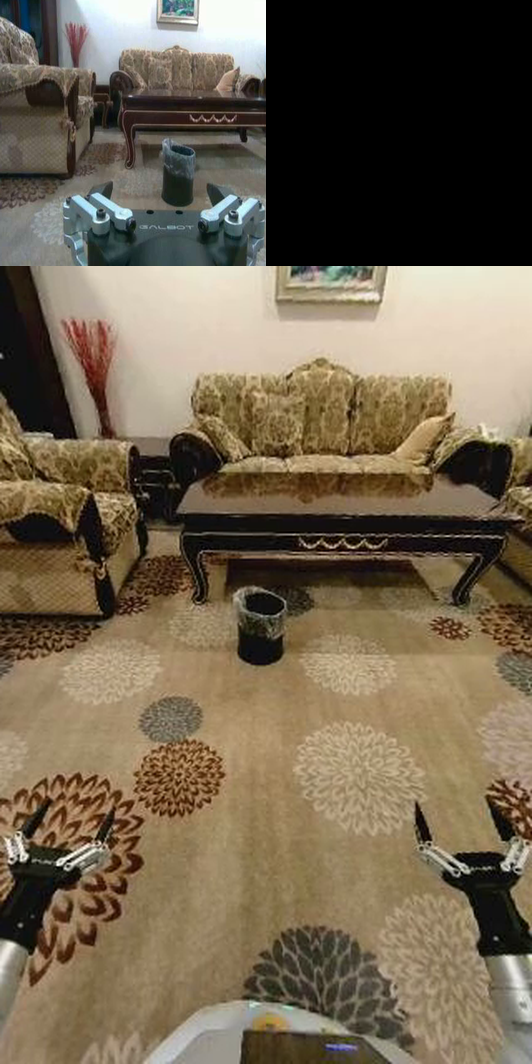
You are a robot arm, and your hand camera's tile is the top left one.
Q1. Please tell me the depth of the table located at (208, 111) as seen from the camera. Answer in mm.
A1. About 1784 millimeters.

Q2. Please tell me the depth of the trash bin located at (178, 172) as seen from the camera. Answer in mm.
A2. About 1268 millimeters.

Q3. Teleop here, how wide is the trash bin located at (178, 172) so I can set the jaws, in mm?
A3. I'd put it at 208 millimeters.

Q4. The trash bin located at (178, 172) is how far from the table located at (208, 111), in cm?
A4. Roughly 70.0 centimeters.

